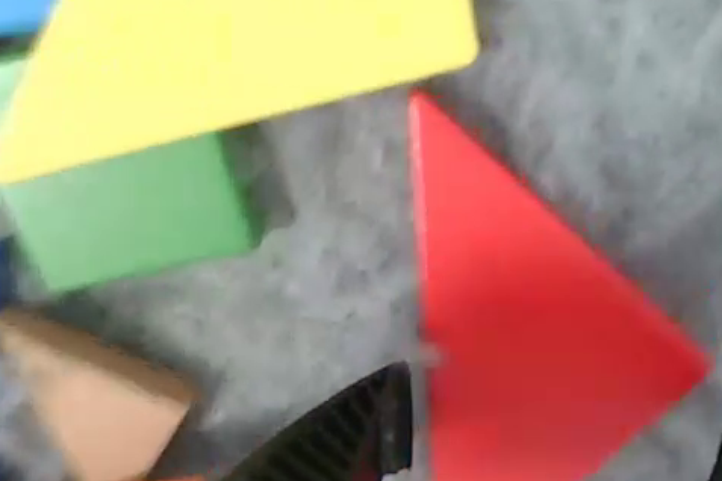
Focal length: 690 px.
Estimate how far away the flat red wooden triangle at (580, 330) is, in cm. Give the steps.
Actual size ≈ 4.2 cm
Opposite edges: (428, 342), (677, 324)
Apparent size = √((677 - 428)² + (342 - 324)²) = 250 px
Distance = focal length × actual size / apparent size = 690 × 4.2 / 250 = 11.6 cm
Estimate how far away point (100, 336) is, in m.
0.125
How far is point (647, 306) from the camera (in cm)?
11.5
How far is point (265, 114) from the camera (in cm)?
9.7
